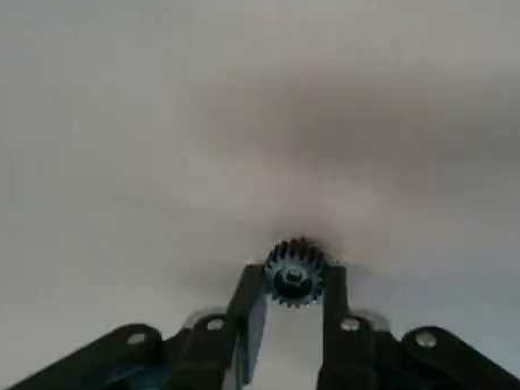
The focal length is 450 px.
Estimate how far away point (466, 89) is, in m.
0.146
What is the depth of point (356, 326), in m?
0.107
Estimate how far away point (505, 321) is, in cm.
16.6
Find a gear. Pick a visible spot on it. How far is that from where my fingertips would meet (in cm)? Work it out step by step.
Where the fingertips would meet: at (296, 289), depth ≈ 15.6 cm
Gear: at (296, 262), depth ≈ 14.2 cm
Forward = object depth - fingertip depth = 14.2 - 15.6 = -1.4 cm
Right of the fingertips ≈ 0.1 cm
Down from the fingertips ≈ -1.3 cm
Total distance = √(forward² + right² + down²) = √((-1.4)² + 0.1² + (-1.3)²) = 1.9 cm
